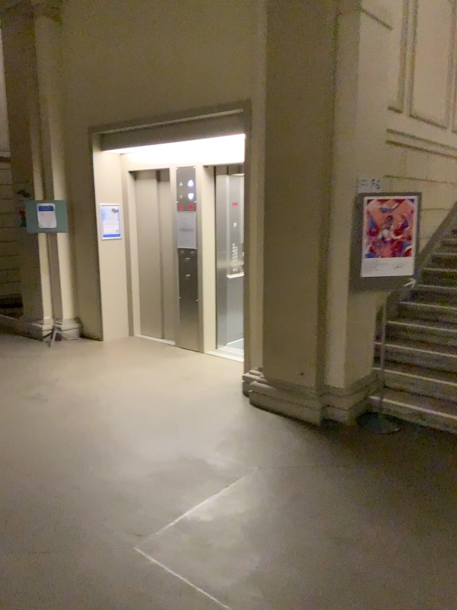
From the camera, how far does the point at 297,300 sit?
4098mm

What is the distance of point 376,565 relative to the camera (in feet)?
7.99

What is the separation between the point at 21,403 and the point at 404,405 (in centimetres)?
327

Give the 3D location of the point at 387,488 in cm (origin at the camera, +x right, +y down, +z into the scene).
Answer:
(98, 116, 309)

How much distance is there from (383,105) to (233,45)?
1.52m

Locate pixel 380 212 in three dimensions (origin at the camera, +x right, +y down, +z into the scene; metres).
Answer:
(1.14, -0.64, 3.75)

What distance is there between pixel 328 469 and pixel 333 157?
88.0 inches

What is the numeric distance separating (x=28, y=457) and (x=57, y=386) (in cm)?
141

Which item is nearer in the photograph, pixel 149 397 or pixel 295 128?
pixel 295 128

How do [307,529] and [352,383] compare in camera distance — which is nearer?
[307,529]

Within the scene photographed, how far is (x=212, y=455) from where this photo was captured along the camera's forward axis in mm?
3520

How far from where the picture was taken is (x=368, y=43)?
12.4 feet

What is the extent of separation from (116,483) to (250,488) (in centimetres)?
83

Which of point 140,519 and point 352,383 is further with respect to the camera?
point 352,383

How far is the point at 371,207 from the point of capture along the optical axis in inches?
147

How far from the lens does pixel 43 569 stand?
2408 mm

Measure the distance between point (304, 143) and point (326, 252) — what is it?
85 cm

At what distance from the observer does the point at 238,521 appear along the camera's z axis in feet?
9.12

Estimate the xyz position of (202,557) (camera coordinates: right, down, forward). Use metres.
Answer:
(-0.12, 1.28, 2.50)

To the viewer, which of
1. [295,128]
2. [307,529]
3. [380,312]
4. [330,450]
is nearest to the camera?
[307,529]

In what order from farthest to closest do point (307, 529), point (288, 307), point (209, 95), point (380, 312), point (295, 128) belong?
point (209, 95), point (380, 312), point (288, 307), point (295, 128), point (307, 529)

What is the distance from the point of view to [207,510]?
2.89m

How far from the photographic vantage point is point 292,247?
4.06 metres
